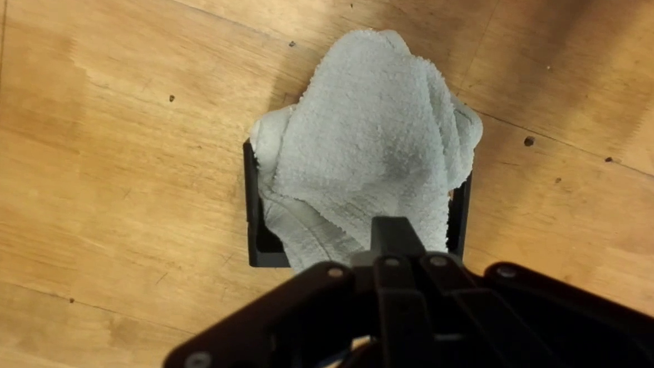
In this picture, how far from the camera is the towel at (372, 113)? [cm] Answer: 21.1 centimeters.
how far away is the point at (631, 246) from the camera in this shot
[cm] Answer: 40.7 centimeters.
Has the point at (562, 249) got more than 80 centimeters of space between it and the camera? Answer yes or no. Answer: No.
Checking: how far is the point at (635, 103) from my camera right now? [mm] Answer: 367 millimeters.
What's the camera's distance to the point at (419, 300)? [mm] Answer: 100 millimeters.
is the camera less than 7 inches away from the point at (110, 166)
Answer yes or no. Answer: No.
